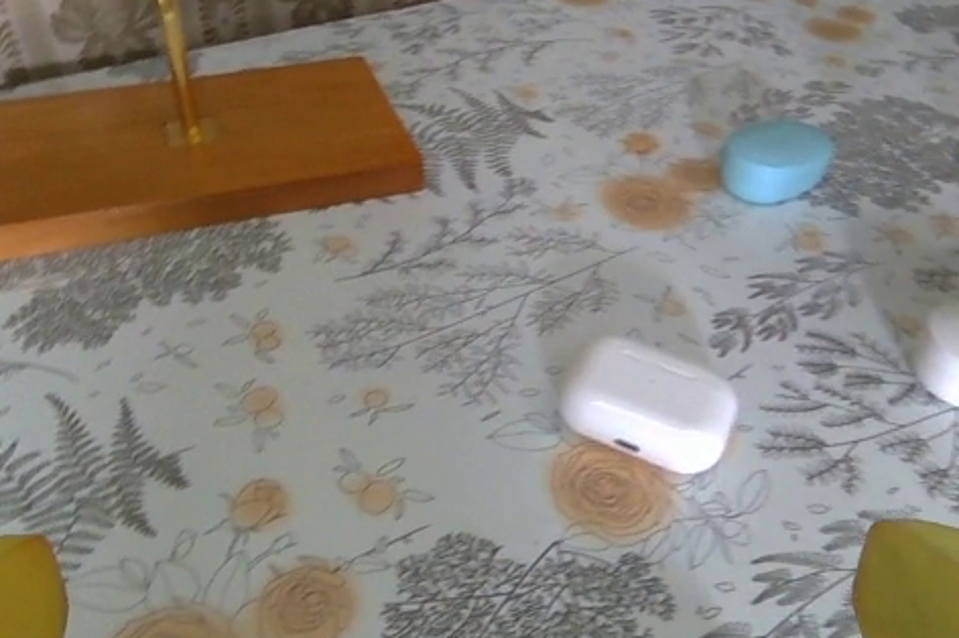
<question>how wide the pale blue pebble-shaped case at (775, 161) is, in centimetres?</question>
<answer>Around 5.3 cm</answer>
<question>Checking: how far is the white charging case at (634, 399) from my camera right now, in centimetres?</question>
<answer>Around 26.9 cm</answer>
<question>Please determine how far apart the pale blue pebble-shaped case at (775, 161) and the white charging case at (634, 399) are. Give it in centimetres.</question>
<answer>Around 17.8 cm</answer>
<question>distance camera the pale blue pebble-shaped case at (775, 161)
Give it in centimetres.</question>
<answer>Around 38.3 cm</answer>
